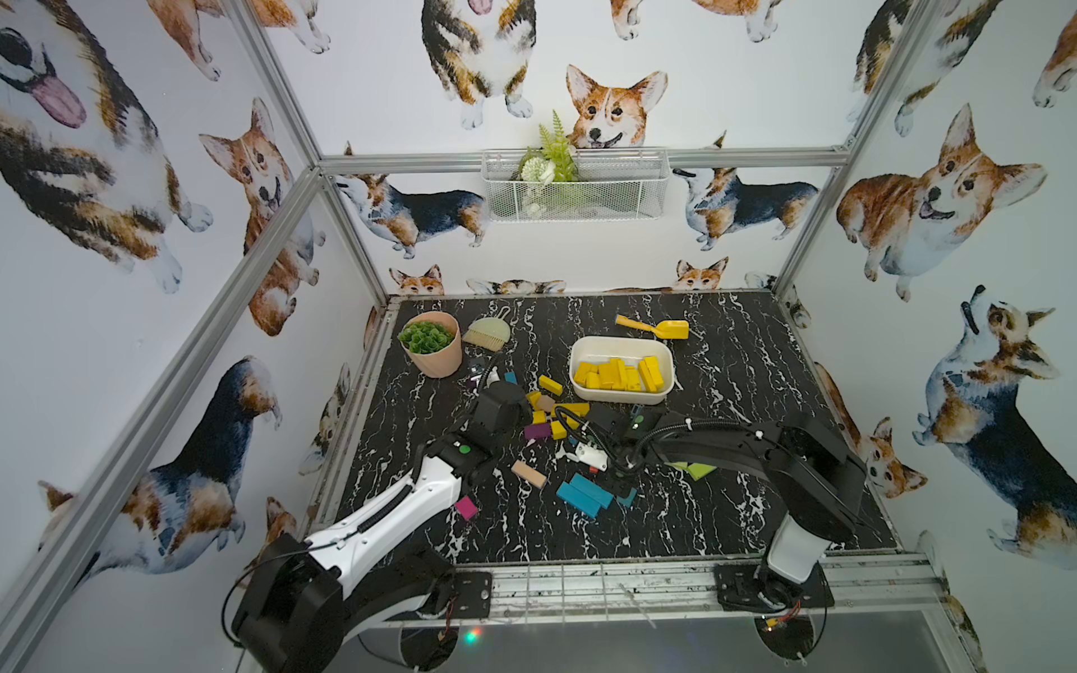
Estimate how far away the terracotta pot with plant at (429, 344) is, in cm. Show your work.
Edge pixels: (429, 311), (429, 376)
True span ≈ 16.1 cm
Span in the image = 376 - 311 = 65 px
Focal length ≈ 420 px
Depth = focal length * true span / span in the image = 420 * 16.1 / 65 = 104.0 cm
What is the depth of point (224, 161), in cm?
69.6
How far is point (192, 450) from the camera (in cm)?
60.4
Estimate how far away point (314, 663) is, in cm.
41.7
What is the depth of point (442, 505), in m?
0.549
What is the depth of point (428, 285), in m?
1.256
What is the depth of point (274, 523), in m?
0.795
